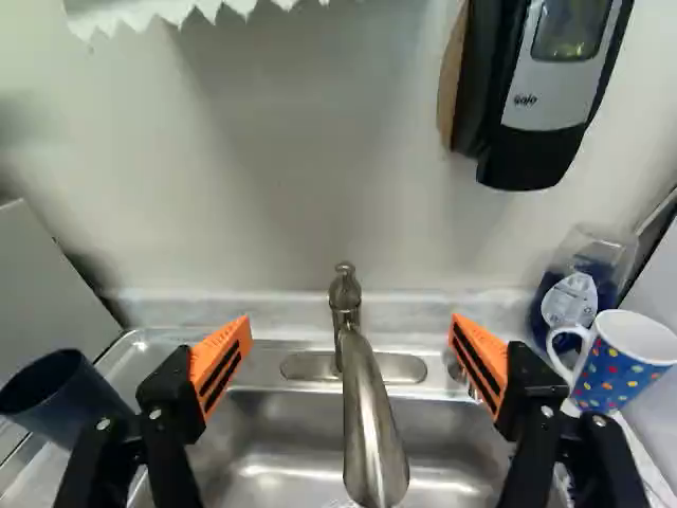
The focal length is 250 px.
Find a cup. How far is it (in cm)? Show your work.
Pixel: (619, 364)
Edge pixels: (601, 312), (630, 399)
Span in the image = √((630 − 601)² + (399 − 312)²) = 92 px
Real span ≈ 11.2 cm
Depth = focal length × real span / span in the image = 250 × 11.2 / 92 = 30.4 cm
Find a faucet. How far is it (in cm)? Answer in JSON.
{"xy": [374, 459], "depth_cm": 18.0}
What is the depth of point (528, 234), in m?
0.402
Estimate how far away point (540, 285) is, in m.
0.409
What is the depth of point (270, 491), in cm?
46.7
